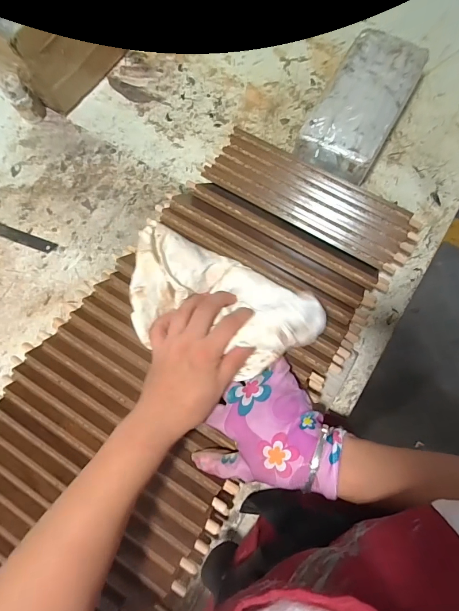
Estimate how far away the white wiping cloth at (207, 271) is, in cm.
34.5
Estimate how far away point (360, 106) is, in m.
0.441
